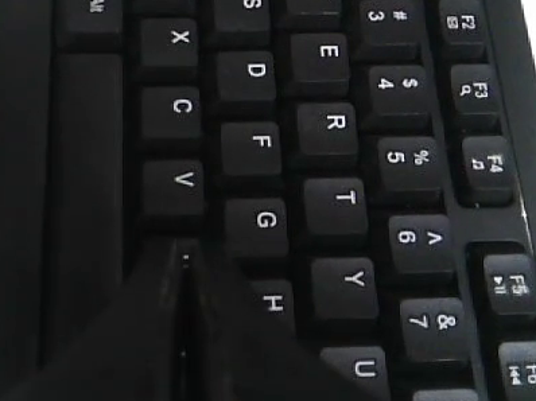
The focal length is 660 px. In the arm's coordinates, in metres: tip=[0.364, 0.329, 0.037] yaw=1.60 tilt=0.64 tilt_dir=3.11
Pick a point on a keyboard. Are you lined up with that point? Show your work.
Keyboard: pixel (256, 49)
Spot straight below the gripper: (175, 323)
Error right in the picture: about 0.020 m
Error up in the picture: about 0.068 m
Picture right, in the arm's axes = (cos(yaw), sin(yaw)) = (cos(1.60), sin(1.60)) = (-0.029, 1.000)
Picture up, in the arm's axes = (-sin(yaw), cos(yaw)) = (-1.000, -0.029)
Move = error right * picture right + error up * picture up = 0.020 * (-0.029, 1.000) + 0.068 * (-1.000, -0.029) = (-0.069, 0.018) m
Target = tip + move = (0.364, 0.329) + (-0.069, 0.018) = (0.295, 0.347) m
Distance to move = sqrt((-0.069)^2 + 0.018^2) = 0.071 m
Lined up (within 0.02 m)? 0.071 >= 0.02, so no
